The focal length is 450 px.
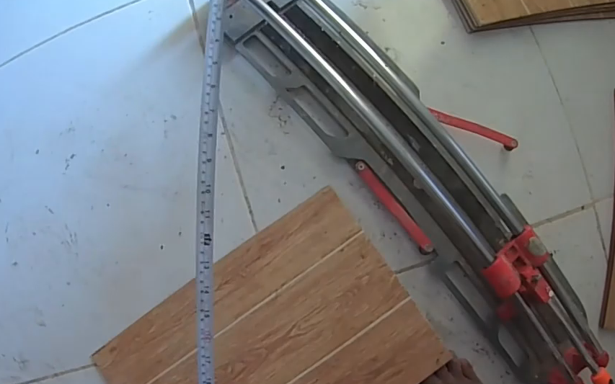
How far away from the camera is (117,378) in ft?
1.747

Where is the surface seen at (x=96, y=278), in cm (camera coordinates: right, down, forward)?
(-29.3, 11.2, 55.8)

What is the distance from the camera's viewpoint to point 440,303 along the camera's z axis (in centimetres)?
57.1

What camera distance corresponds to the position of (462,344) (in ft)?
1.868

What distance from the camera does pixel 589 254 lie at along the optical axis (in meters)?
0.591

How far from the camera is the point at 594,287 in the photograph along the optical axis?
0.582 meters

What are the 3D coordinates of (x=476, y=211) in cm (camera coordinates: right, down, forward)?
(22.7, 2.2, 56.8)

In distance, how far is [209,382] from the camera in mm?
439

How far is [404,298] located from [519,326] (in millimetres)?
176

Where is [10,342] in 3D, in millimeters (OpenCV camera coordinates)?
(-465, 215, 546)

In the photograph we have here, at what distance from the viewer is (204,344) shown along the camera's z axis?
1.439 ft

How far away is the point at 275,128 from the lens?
23.55 inches

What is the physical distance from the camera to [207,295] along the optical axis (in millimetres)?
441
